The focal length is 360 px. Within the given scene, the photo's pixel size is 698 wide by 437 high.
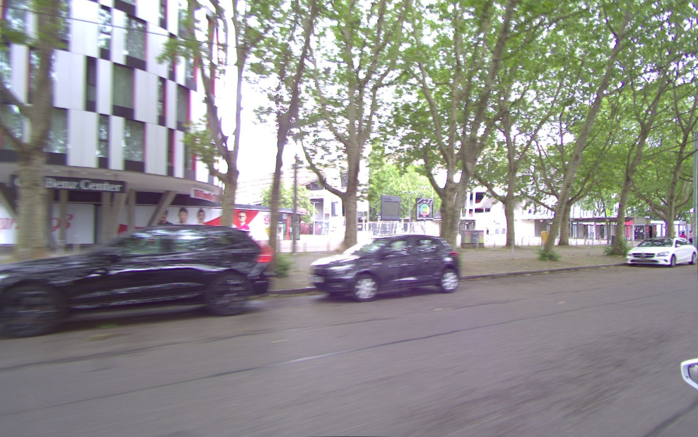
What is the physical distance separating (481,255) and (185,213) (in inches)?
1044

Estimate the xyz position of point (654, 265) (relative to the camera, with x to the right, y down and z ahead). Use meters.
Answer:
(13.45, 1.89, 15.90)

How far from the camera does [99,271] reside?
18.6 feet

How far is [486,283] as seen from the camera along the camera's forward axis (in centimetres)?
1065

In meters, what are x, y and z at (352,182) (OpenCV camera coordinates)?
(0.04, -2.08, 20.36)

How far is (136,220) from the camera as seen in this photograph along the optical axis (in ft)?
101

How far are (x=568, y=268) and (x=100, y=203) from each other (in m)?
29.7

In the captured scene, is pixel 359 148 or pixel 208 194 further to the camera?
pixel 208 194

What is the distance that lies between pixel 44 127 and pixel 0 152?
9.08 m

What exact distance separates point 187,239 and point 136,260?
35.5 inches

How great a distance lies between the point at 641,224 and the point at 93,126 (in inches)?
2464

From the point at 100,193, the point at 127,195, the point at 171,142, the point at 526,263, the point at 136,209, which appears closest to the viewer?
the point at 526,263

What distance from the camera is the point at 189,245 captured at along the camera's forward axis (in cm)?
662

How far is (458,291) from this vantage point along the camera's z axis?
8.78 meters

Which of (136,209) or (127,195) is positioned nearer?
(127,195)

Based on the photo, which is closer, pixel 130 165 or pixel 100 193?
pixel 130 165

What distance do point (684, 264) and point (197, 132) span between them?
24019mm

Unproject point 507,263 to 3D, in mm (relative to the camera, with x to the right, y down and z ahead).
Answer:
(6716, 1735, 15410)

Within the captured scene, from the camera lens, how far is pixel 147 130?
22163 mm

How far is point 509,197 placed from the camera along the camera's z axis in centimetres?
2816

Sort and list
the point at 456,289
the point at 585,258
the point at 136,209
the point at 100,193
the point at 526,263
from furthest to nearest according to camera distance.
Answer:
1. the point at 136,209
2. the point at 100,193
3. the point at 585,258
4. the point at 526,263
5. the point at 456,289

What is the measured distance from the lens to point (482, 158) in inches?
1344

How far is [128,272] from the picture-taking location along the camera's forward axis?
5837mm
